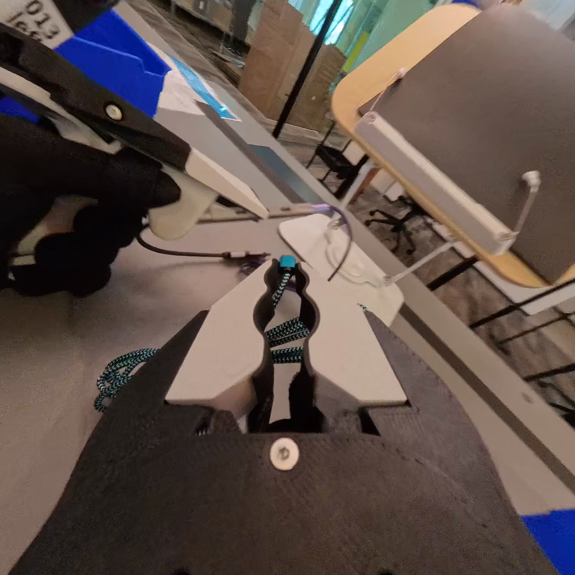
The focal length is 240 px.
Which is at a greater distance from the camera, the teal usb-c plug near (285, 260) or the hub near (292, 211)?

The hub is further.

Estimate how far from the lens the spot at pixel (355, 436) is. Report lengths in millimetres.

Around 52mm.

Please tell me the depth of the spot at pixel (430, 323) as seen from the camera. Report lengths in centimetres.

Looks like 44.2cm.

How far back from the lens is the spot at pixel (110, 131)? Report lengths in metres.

It's about 0.122m away.

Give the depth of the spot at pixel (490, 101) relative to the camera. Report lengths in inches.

Roughly 11.3in.

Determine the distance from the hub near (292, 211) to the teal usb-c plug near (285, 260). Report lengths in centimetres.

My estimate is 6.8cm.

